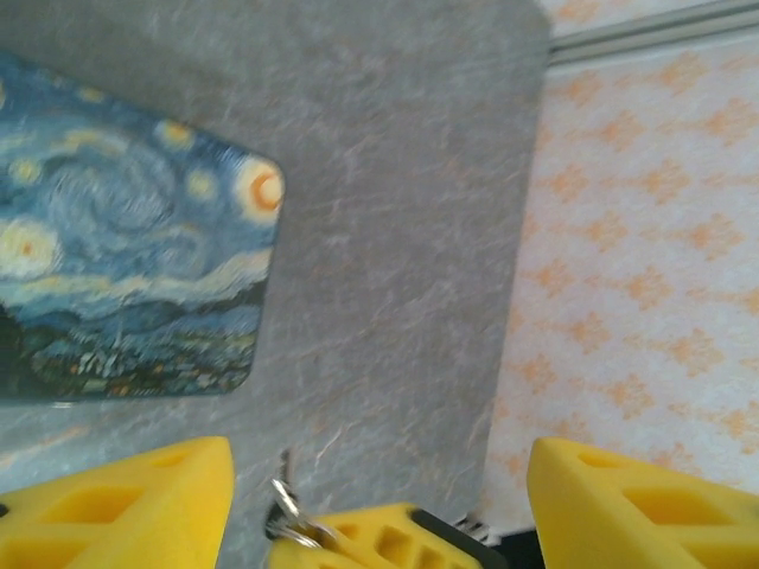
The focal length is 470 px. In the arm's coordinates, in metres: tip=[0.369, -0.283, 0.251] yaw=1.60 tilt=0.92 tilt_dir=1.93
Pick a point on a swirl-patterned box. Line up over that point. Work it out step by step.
Swirl-patterned box: at (138, 219)
Spot straight below the gripper: (85, 328)
Error right in the image ≈ 0.025 m
Error up in the image ≈ 0.043 m
Image right, in the arm's axes = (cos(yaw), sin(yaw)) = (cos(1.60), sin(1.60)) = (-0.029, 1.000)
Image up, in the arm's axes = (-sin(yaw), cos(yaw)) = (-1.000, -0.029)
Move = error right × image right + error up × image up = 0.025 × (-0.029, 1.000) + 0.043 × (-1.000, -0.029) = (-0.044, 0.024) m
New position = tip + move = (0.369, -0.283) + (-0.044, 0.024) = (0.325, -0.259) m
Length of the move = √((-0.044)² + 0.024²) = 0.050 m
Already lined up (within 0.02 m)? 0.050 ≥ 0.02, so no
